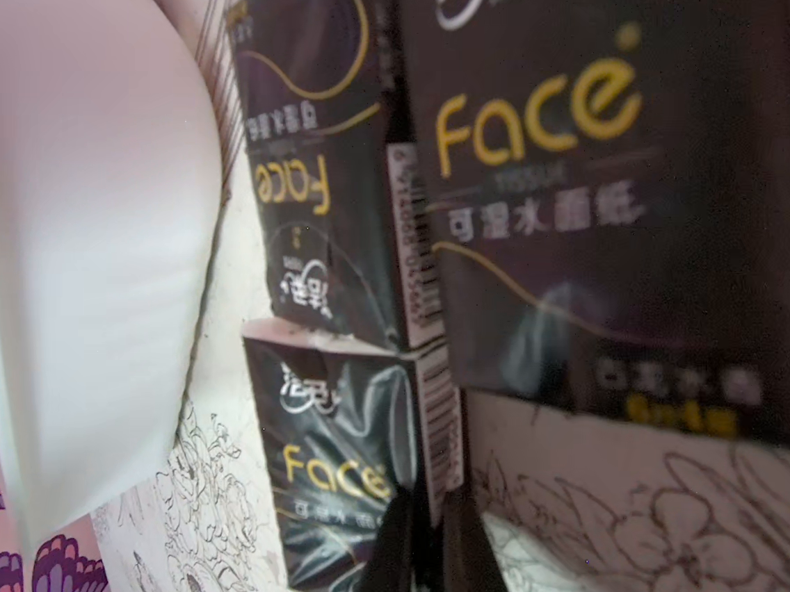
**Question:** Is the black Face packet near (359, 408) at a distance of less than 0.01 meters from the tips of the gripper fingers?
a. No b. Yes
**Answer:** a

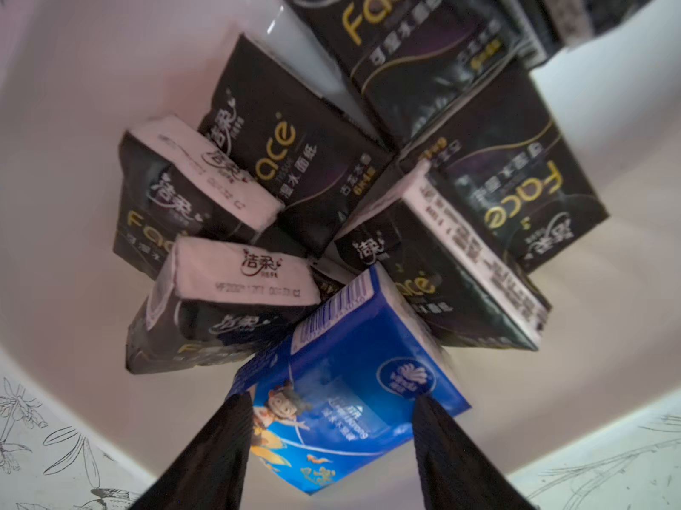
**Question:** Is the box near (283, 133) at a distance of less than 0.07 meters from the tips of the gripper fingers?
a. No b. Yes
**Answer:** a

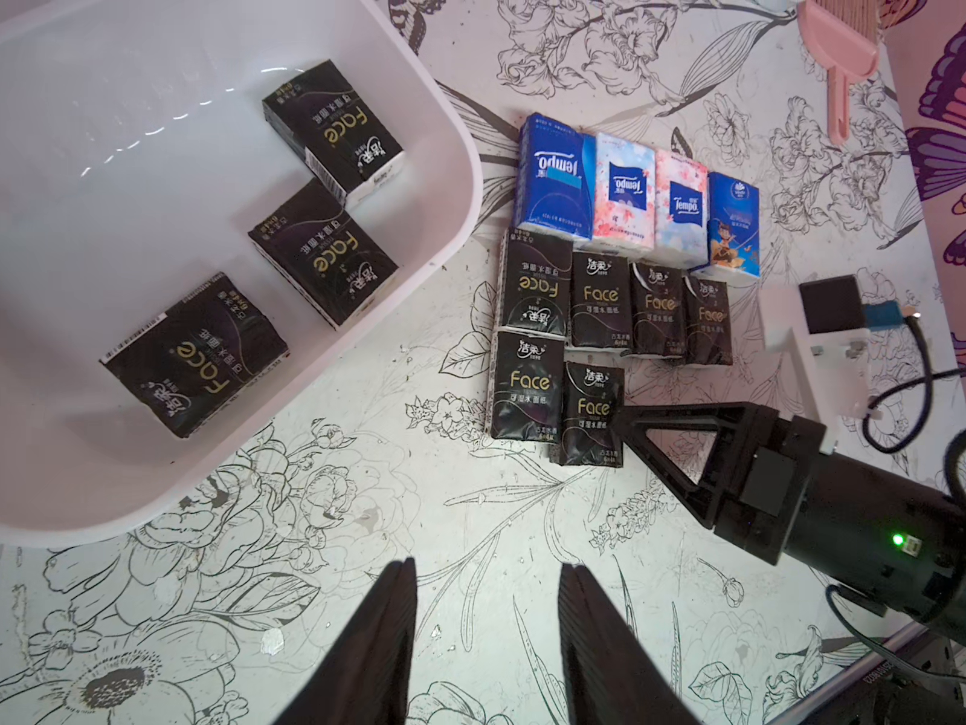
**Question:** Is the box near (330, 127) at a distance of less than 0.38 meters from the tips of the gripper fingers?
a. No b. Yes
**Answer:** b

